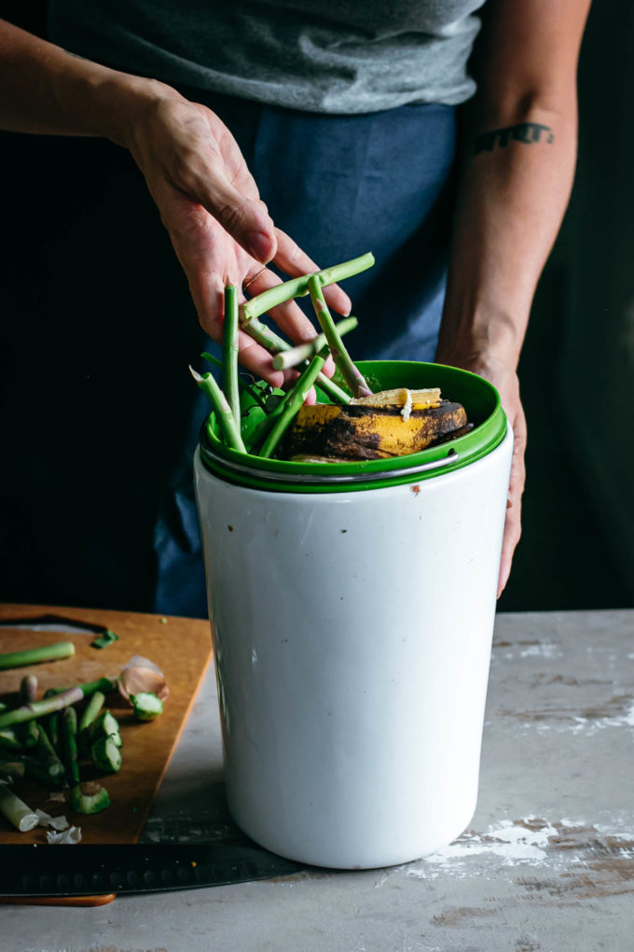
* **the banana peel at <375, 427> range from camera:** 31.4 inches.
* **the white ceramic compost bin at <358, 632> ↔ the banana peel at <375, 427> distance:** 4.6 inches.
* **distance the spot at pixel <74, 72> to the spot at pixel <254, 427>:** 12.5 inches.
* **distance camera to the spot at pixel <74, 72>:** 39.0 inches.
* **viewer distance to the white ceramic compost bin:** 31.1 inches.
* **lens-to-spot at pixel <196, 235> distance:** 35.7 inches.
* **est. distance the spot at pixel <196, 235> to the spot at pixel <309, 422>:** 6.8 inches.
